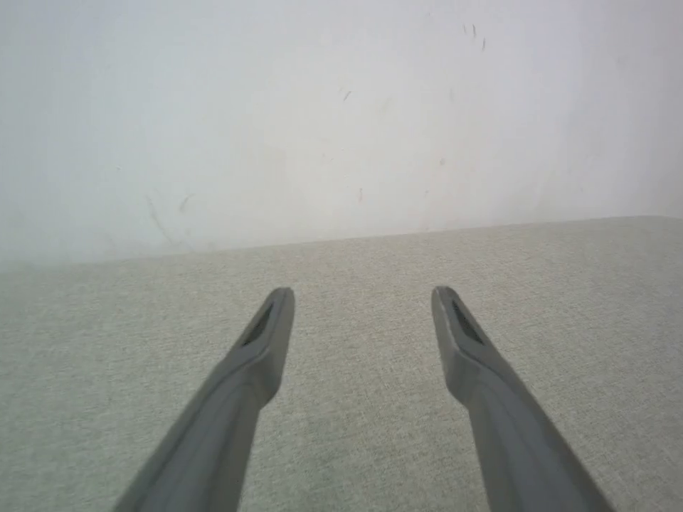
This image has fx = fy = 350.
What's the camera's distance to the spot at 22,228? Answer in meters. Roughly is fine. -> It's roughly 0.43 meters from the lens.
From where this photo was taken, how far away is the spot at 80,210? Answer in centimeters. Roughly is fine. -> Somewhere near 44 centimeters.
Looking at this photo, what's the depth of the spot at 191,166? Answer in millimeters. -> Somewhere near 441 millimeters.
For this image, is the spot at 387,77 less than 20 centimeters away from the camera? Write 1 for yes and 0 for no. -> 0
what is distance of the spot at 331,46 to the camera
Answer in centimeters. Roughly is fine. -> Its depth is about 40 centimeters.
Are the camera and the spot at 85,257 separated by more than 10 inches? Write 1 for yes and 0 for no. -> 1
